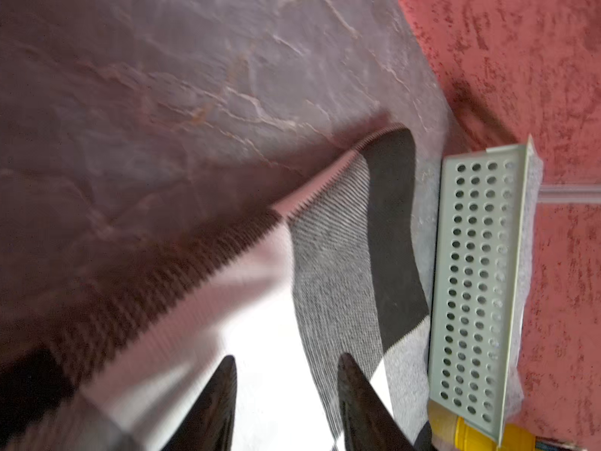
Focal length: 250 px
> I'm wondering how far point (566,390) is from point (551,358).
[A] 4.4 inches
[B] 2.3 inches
[B]
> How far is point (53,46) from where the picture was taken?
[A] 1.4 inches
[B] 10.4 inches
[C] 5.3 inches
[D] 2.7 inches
[D]
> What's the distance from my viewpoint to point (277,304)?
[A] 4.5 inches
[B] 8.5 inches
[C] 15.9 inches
[A]
